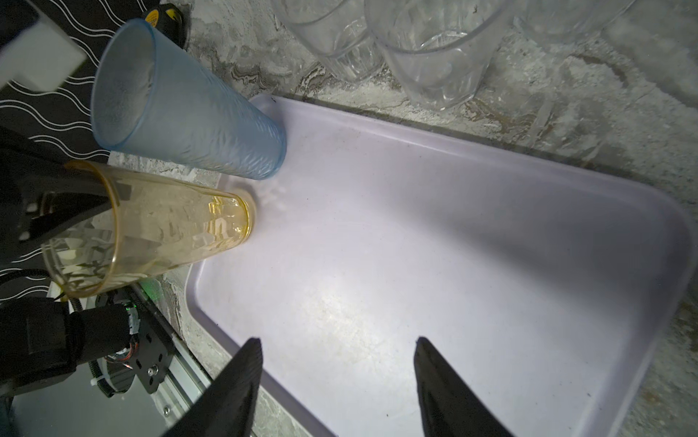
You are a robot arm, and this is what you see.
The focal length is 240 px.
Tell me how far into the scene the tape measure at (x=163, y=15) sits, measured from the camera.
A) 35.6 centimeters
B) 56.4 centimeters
A)

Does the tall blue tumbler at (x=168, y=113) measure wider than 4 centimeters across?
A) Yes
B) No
A)

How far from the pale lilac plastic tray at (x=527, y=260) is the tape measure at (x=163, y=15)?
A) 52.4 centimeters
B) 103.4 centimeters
A)

